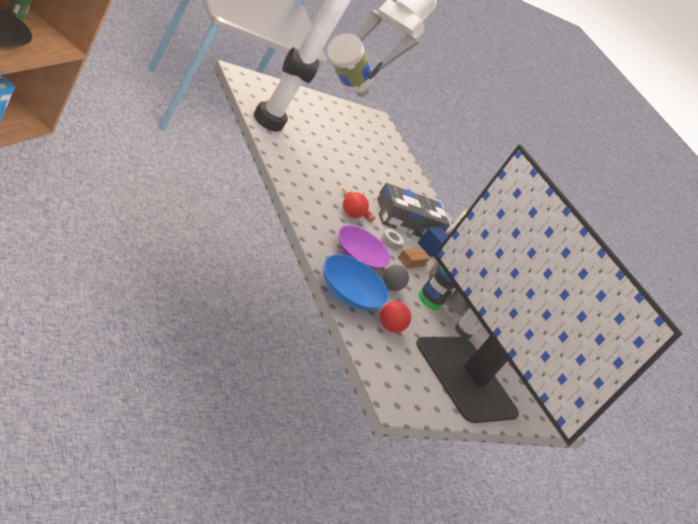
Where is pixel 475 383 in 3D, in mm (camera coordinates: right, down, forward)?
(257, 248, 1964)

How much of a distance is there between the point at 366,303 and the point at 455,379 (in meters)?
0.239

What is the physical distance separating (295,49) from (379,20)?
0.356 m

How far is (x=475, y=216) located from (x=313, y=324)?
1.054 m

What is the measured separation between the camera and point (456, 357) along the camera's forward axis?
6.566 ft

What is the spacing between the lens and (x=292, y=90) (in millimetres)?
2290

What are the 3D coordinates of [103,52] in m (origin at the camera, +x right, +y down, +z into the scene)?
(-0.885, -0.753, 3.472)

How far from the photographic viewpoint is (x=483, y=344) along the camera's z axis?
1955 millimetres

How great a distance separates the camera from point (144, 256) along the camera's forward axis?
2.735 meters

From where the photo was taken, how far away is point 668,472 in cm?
337.7

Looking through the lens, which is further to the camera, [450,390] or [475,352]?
[475,352]

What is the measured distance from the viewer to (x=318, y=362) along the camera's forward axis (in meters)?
2.794

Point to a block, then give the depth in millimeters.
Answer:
[432, 240], 2277 millimeters

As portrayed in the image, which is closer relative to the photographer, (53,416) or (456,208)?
(53,416)

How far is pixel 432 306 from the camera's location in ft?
6.920

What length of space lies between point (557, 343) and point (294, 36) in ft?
5.970

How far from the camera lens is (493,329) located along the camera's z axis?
1.926 m

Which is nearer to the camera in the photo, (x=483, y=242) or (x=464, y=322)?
(x=483, y=242)
